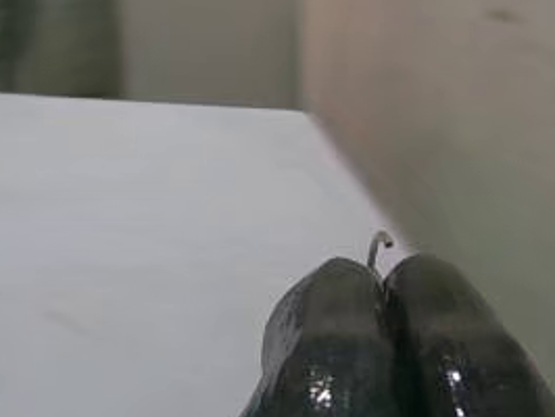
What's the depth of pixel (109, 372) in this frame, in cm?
~36.4 cm
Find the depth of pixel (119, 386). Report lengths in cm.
~35.4 cm
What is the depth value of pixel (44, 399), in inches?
~13.5 in
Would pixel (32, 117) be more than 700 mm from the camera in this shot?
yep
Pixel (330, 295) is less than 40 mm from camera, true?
nope
